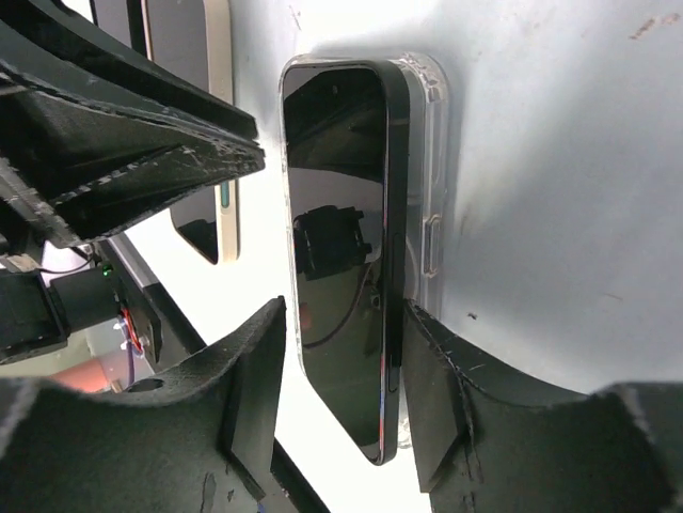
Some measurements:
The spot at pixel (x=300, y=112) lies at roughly one hundred fifty millimetres from the camera.
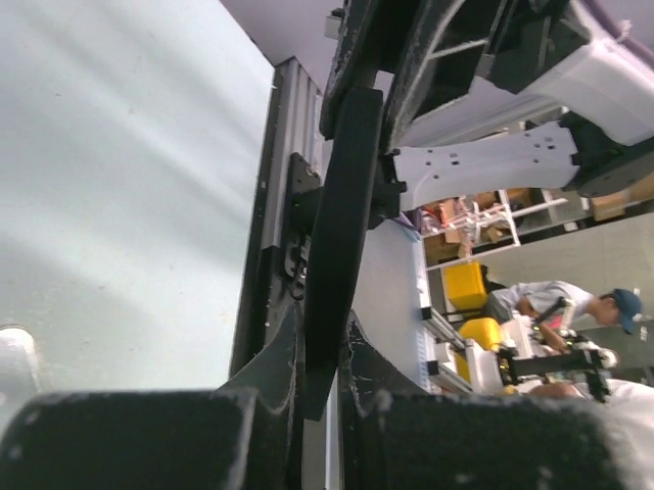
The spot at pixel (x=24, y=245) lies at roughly two hundred forty-eight millimetres from the camera.
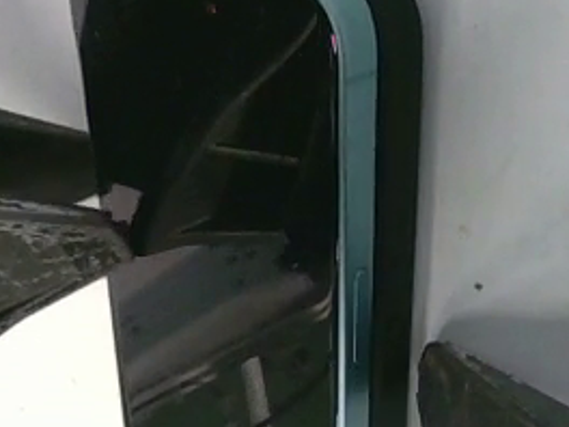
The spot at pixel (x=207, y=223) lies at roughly one hundred fifty-five millimetres from the camera.
